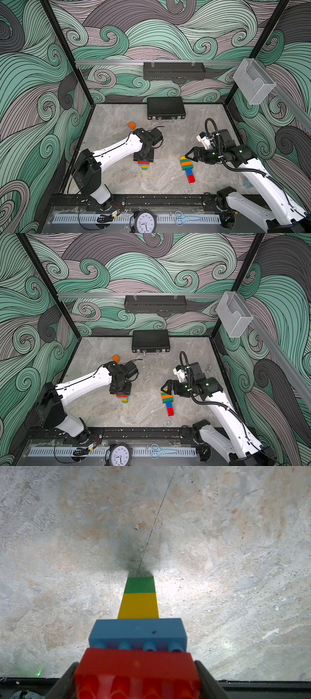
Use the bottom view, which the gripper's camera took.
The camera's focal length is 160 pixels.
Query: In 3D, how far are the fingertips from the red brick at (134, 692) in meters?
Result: 0.018
